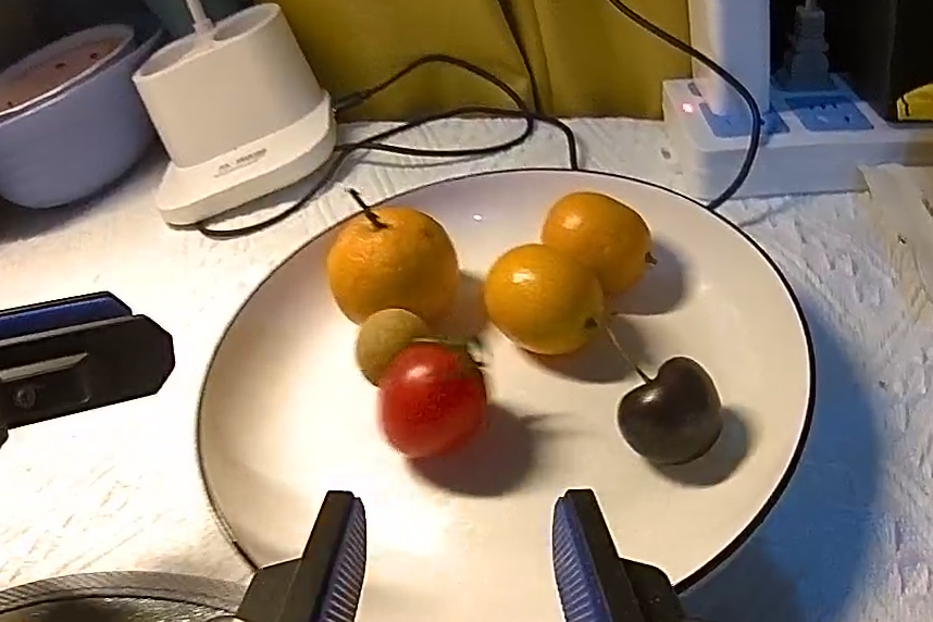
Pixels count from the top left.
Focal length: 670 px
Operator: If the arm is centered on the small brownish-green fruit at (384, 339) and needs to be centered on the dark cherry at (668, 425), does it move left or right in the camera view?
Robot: Right.
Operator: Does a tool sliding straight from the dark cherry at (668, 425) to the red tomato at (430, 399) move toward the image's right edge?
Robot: No.
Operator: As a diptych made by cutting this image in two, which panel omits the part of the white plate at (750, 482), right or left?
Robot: Left.
